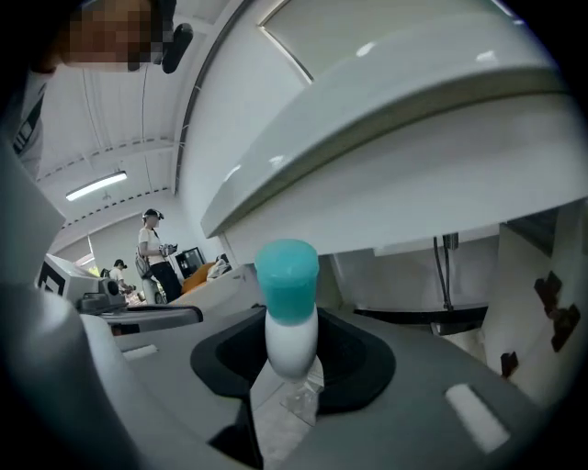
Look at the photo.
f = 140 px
Q1. Which one's further back, the point at (261,151) or the point at (171,172)? Answer in a sentence.
A1. The point at (171,172), it's more distant.

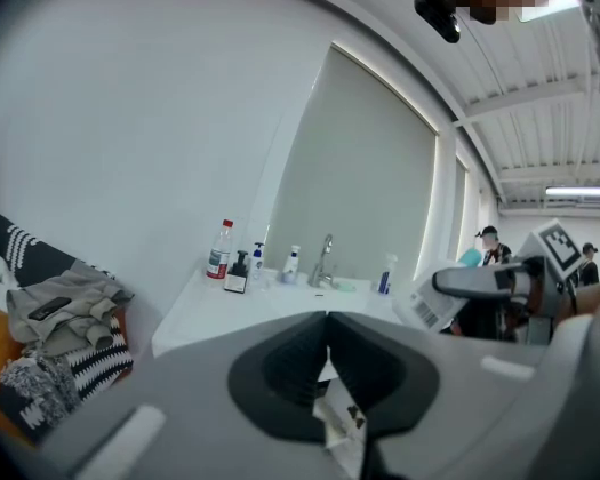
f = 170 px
Q2. Which one's further back, the point at (396,244) or the point at (320,196)? Answer in a sentence.
A2. The point at (396,244), it's more distant.

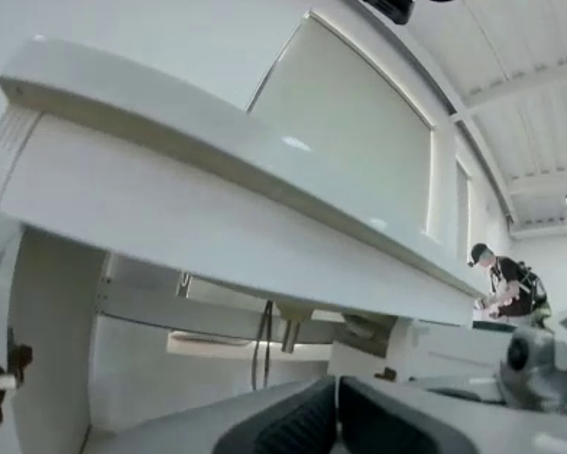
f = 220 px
Q3. Which one's further back, the point at (311,350) or the point at (394,73)? Answer in a sentence.
A3. The point at (394,73), it's more distant.

